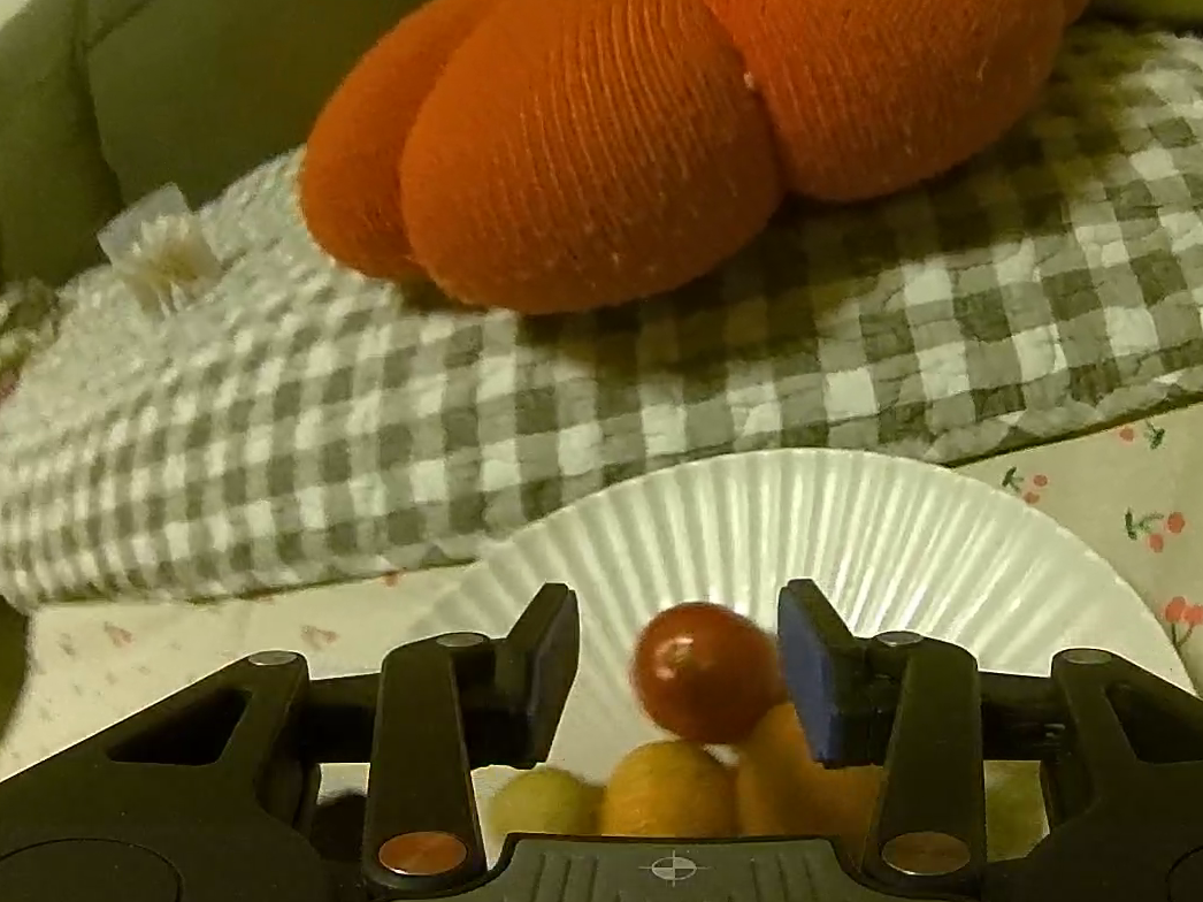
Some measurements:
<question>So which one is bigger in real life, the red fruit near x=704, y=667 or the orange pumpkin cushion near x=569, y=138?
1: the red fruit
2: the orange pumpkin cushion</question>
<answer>2</answer>
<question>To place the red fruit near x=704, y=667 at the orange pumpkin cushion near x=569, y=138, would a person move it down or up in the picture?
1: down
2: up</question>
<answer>2</answer>
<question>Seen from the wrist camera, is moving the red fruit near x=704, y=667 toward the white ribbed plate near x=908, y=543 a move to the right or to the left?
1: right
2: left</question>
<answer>1</answer>
